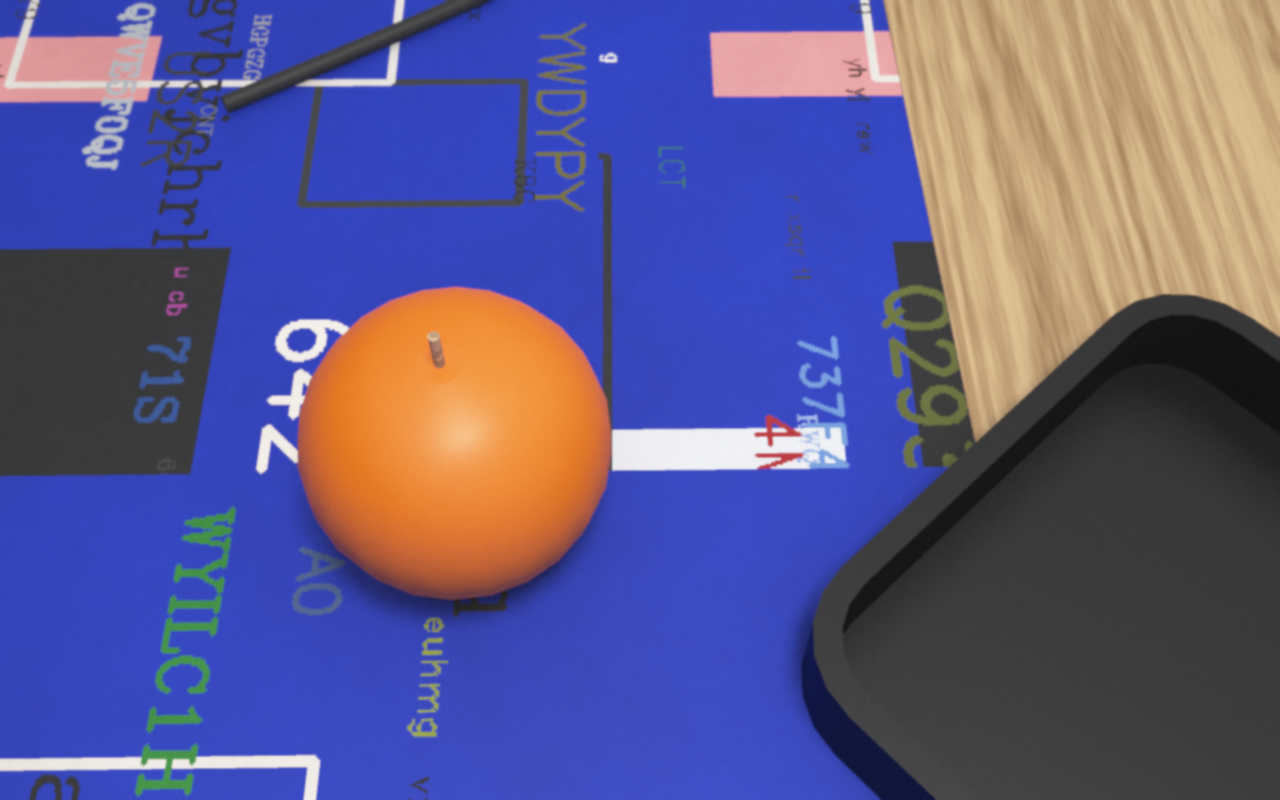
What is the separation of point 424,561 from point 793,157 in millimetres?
181

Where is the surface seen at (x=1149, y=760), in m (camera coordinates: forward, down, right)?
(0.312, 0.081, 0.114)

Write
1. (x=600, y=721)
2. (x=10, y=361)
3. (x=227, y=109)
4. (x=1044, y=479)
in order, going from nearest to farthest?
(x=600, y=721)
(x=1044, y=479)
(x=10, y=361)
(x=227, y=109)

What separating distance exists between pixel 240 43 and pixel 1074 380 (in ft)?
0.894

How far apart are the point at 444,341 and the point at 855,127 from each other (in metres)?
0.176

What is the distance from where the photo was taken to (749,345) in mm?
376

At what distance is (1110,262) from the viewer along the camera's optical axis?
39.0cm

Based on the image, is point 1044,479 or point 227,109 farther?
point 227,109

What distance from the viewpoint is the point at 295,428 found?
361 mm

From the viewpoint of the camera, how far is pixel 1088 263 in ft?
1.279

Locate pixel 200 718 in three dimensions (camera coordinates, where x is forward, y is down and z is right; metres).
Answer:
(0.320, 0.073, -0.101)

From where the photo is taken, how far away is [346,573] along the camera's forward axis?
1.115ft

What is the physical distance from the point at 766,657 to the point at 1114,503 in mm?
97

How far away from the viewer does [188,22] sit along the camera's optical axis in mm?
441

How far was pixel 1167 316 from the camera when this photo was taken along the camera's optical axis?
13.76 inches

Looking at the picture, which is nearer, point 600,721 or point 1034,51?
point 600,721

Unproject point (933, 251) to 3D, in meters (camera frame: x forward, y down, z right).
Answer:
(0.393, -0.042, 0.083)

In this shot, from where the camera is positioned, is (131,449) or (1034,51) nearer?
(131,449)

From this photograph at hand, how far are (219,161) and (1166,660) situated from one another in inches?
11.50

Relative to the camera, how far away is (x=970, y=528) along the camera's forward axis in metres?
0.343

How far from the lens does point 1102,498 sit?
1.139 feet

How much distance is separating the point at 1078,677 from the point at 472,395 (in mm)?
155

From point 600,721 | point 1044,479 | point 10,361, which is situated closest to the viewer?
point 600,721
